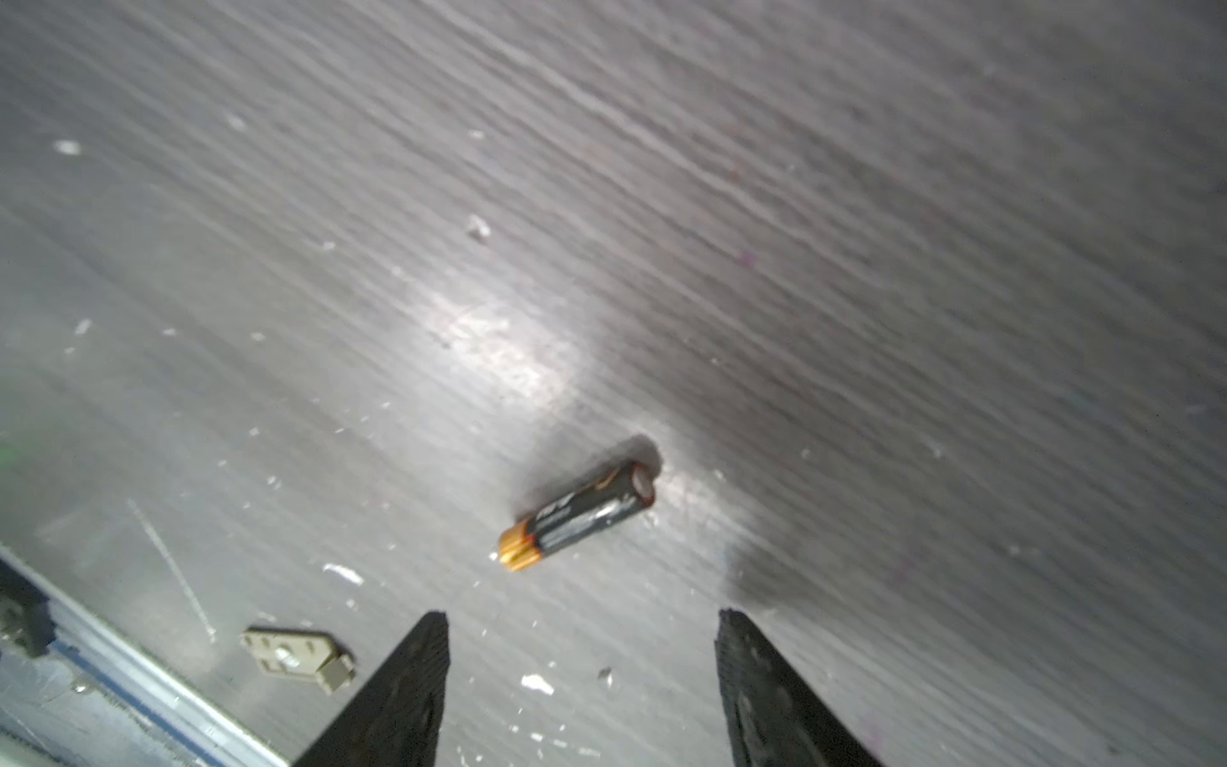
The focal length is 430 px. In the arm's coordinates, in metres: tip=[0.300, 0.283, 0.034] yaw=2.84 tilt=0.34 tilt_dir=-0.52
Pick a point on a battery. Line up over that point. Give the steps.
Battery: at (620, 493)
Where the gripper would land: (605, 565)
Offset right in the picture ≈ 0.005 m
Offset up in the picture ≈ 0.028 m
Picture right, in the arm's axes = (cos(yaw), sin(yaw)) = (cos(2.84), sin(2.84)) = (-0.955, 0.297)
Picture up, in the arm's axes = (-sin(yaw), cos(yaw)) = (-0.297, -0.955)
Move = offset right * picture right + offset up * picture up = 0.005 * (-0.955, 0.297) + 0.028 * (-0.297, -0.955) = (-0.013, -0.025) m
Goal = tip + move = (0.300, 0.283) + (-0.013, -0.025) = (0.287, 0.258) m
Length of the move = sqrt((-0.013)^2 + (-0.025)^2) = 0.028 m
Lined up already (within 0.02 m)? 0.028 >= 0.02, so no
